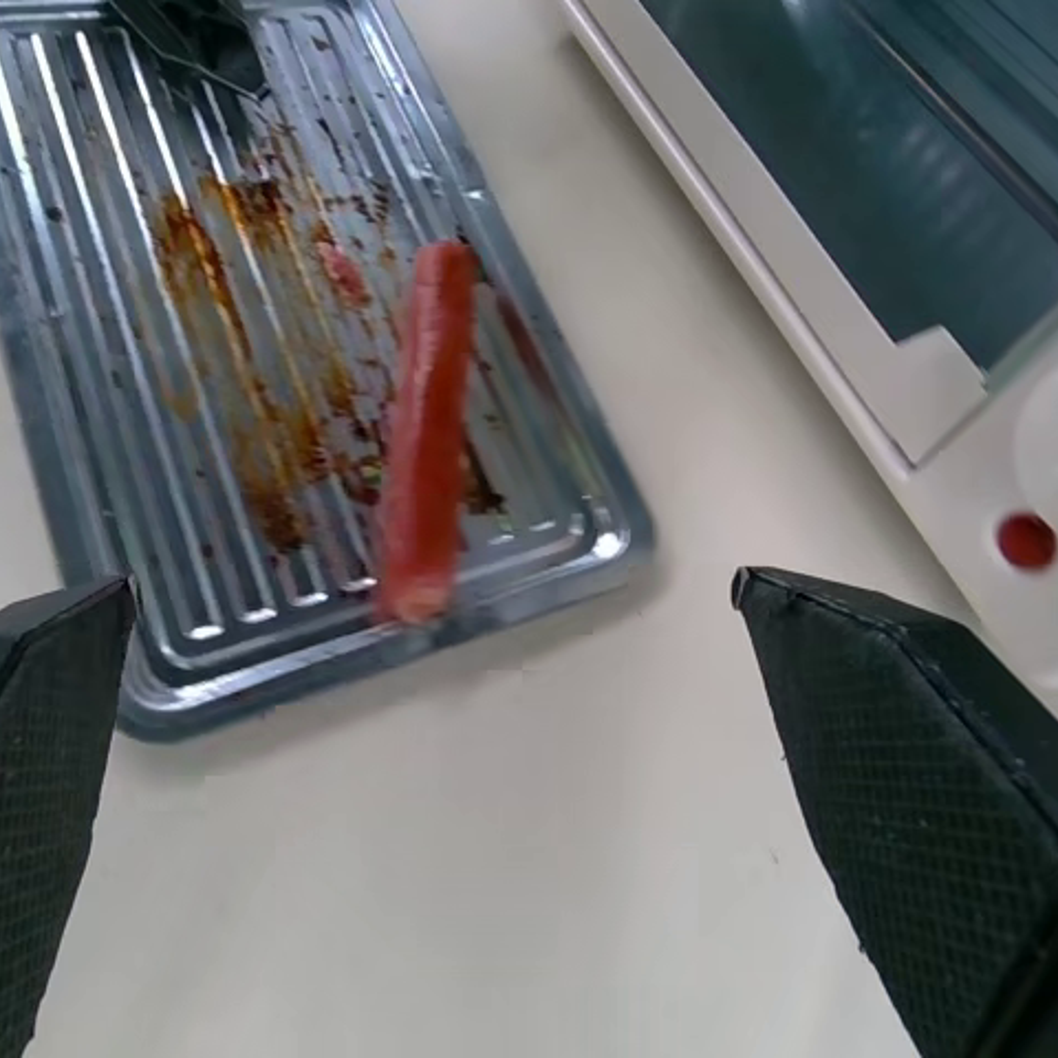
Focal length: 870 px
the red sausage at (424, 483) span across (centimeters):
1.9
